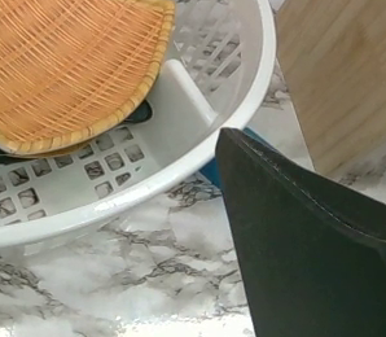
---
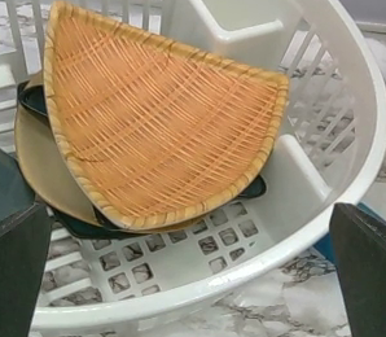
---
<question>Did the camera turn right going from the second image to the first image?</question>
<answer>yes</answer>
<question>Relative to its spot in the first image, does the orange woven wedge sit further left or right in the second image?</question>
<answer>right</answer>
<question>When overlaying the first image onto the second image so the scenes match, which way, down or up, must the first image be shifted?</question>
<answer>down</answer>
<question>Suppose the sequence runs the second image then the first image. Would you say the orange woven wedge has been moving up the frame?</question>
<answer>yes</answer>
